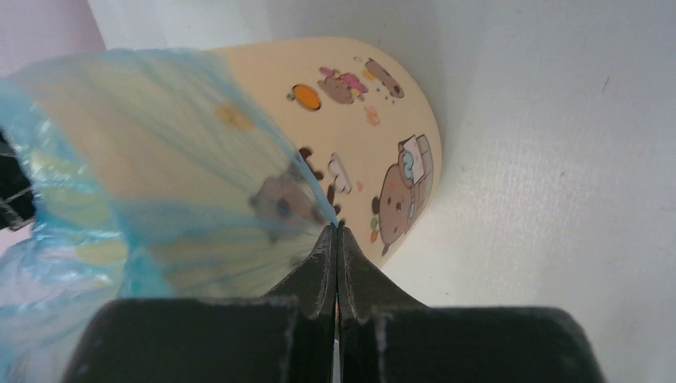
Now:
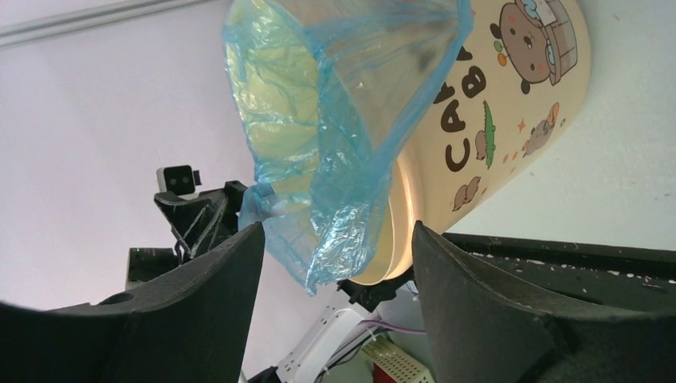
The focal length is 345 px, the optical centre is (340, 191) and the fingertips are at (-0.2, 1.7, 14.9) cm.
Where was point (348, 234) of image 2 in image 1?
out of view
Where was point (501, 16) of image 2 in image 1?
[384, 184]
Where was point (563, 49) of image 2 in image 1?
[421, 200]
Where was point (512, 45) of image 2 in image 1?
[385, 217]
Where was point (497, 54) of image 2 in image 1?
[371, 233]
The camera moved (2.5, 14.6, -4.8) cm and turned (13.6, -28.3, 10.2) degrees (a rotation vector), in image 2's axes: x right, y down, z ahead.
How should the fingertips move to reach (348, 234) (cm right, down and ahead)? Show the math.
Same point in image 1: out of view, so can't triangulate
Depth by eye: about 19.0 cm
Right of the camera = (x - centre x) * depth / focal length = (348 - 340) * 19.0 / 345 = 0.4 cm
Down from the camera = (y - centre y) * depth / focal length = (234 - 191) * 19.0 / 345 = 2.4 cm
From the fingertips = (right, down, depth) - fingertips = (0.4, 2.4, 19.0) - (-0.2, 1.7, 14.9) = (0.6, 0.7, 4.1) cm
Between the fingers? no
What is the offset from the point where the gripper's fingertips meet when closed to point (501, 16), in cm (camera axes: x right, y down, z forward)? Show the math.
Same point in image 1: (384, 184)
Lens distortion: small
With the camera's turn undone = (384, 184) rotated by (-13.6, 28.3, -10.2) degrees = (596, 248)
Parallax in y = 248 - 16 = 232 px
Pixels from centre = 248 - 191 = 57 px
Depth = (focal length * move down - pixels from centre * move ahead) / parallax = (345 * 14.6 - 57 * (-4.8)) / 232 = (5037 - (-273.6)) / 232 = 5310.6 / 232 = 22.9 cm
Right of the camera: about 10.8 cm
Down from the camera: about -11.8 cm
From the fingertips = (right, down, depth) - fingertips = (10.8, -11.8, 22.9) - (-0.2, 1.7, 14.9) = (11.0, -13.5, 8.0) cm
Between the fingers? no
